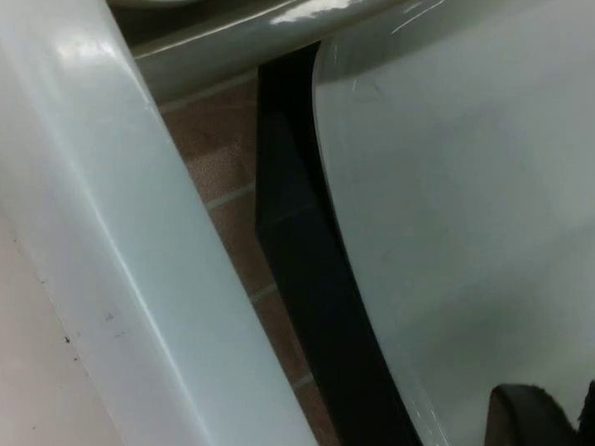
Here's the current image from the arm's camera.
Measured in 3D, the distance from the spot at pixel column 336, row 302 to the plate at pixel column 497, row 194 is 8.7 cm.
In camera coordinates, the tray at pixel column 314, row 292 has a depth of 28.2 cm.
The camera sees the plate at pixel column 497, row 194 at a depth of 31.6 cm.
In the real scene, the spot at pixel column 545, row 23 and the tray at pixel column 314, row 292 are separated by 15.3 cm, point to point.
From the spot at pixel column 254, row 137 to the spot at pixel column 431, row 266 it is 8.9 cm.
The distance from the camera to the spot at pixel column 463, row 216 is 31.1 cm.
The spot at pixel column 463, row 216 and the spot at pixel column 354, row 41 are 8.4 cm apart.
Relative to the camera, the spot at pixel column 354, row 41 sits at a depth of 29.4 cm.
